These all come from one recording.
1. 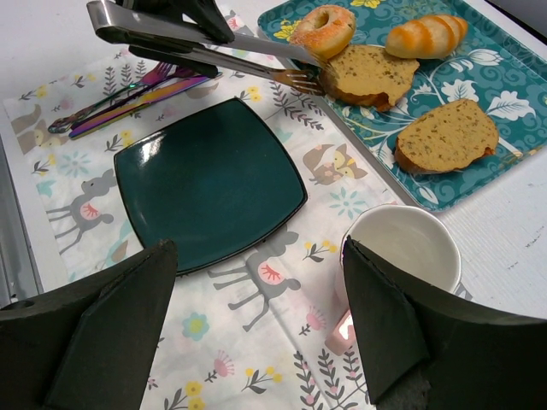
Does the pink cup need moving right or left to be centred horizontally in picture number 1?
left
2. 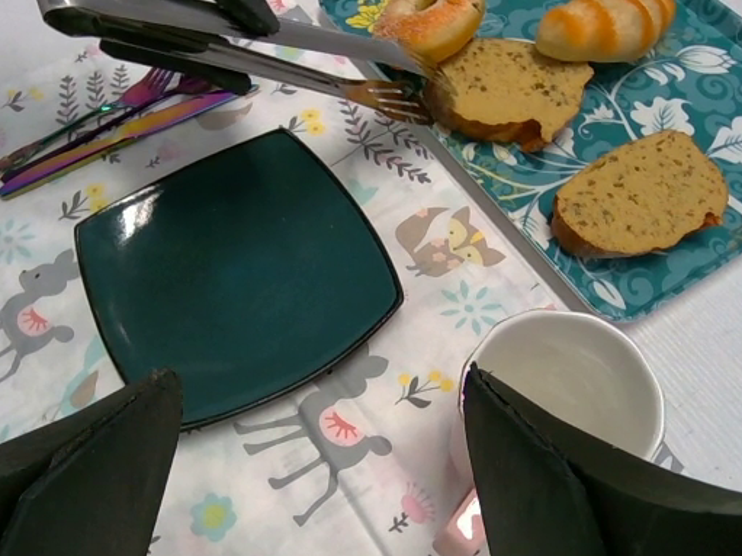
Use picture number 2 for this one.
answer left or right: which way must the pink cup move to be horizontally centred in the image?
left
